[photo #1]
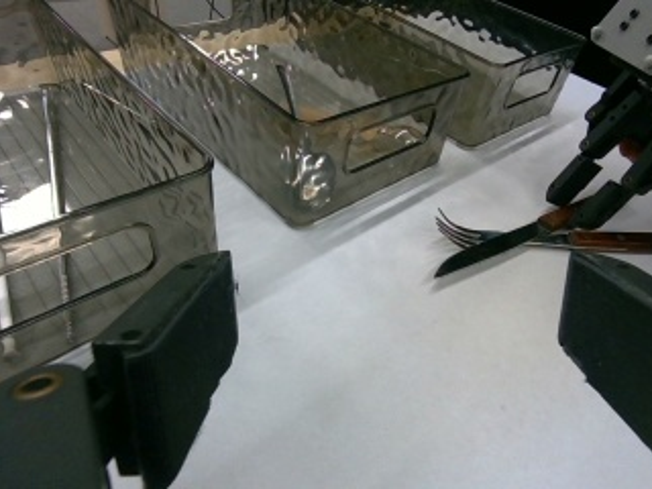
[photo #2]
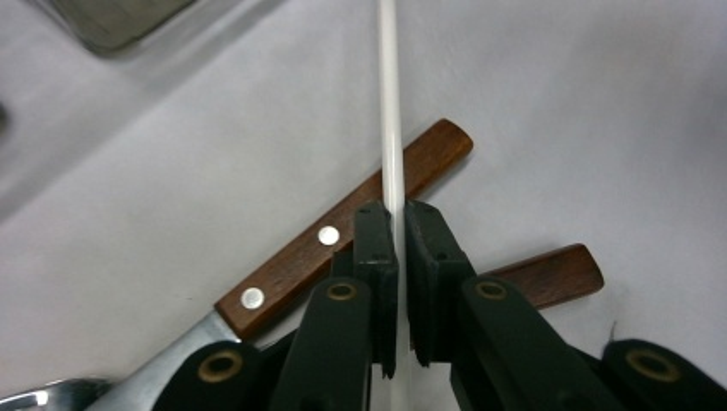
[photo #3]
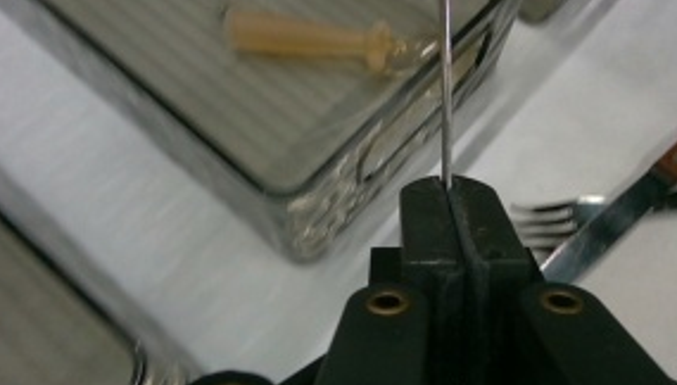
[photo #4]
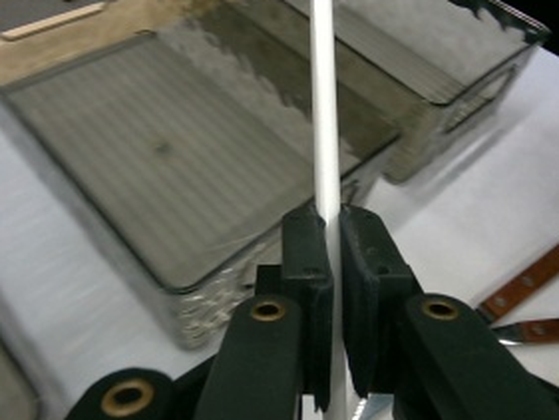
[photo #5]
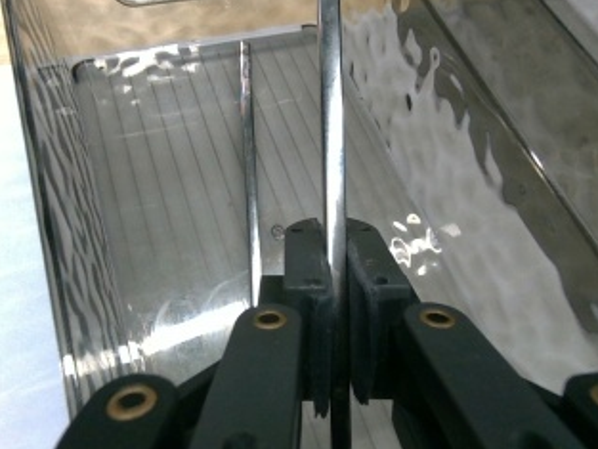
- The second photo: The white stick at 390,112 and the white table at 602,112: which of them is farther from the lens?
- The white table is deeper.
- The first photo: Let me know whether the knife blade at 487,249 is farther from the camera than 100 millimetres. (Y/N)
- Y
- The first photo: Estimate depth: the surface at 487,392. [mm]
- I'd say 213 millimetres.
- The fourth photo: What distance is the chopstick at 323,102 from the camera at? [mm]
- The camera is 105 millimetres from the chopstick at 323,102.
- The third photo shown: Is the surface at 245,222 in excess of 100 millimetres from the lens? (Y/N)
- Y
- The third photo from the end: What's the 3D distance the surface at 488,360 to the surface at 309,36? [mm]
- About 211 millimetres.
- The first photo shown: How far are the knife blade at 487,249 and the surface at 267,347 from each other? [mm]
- Just about 152 millimetres.
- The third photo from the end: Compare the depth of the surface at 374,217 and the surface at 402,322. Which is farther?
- Farther: the surface at 374,217
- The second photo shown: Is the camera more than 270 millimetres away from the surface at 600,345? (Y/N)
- N
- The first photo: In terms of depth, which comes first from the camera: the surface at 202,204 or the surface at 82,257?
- The surface at 202,204 sits closer.
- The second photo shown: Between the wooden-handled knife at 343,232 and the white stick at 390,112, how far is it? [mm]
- Around 43 millimetres.
